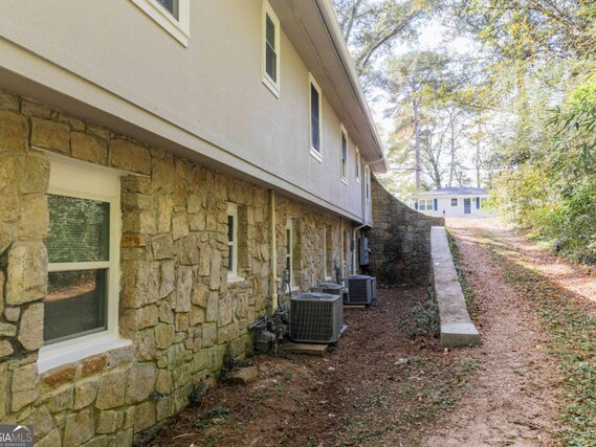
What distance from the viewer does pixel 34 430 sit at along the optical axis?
251 cm

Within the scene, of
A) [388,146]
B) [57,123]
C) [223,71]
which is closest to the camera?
[57,123]

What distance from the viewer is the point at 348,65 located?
766cm

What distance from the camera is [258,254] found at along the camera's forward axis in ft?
19.9

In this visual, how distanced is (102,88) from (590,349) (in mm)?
5900

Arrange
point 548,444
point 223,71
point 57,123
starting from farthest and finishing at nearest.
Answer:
point 223,71
point 548,444
point 57,123

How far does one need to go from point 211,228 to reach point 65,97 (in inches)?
94.7

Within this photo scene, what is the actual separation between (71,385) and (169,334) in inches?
43.4

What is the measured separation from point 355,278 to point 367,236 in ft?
18.7

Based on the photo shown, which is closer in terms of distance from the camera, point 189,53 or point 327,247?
point 189,53

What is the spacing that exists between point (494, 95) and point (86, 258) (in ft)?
36.4

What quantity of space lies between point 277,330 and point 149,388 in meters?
2.86

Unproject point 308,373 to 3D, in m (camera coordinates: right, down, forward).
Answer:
(0.14, 1.99, 5.52)

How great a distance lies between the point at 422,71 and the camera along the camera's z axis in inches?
877

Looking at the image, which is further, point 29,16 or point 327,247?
point 327,247

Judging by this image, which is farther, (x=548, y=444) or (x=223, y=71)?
(x=223, y=71)

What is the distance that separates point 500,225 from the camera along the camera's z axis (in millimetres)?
21298

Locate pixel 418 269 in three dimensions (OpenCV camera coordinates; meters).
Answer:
(4.47, 1.71, 15.37)

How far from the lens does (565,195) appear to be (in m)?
9.88

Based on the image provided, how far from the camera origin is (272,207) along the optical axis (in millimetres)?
6535

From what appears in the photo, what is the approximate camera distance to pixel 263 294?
6231 millimetres

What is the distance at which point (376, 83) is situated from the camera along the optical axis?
26800mm

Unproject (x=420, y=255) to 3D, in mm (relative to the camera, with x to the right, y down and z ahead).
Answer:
(4574, 1213, 15467)
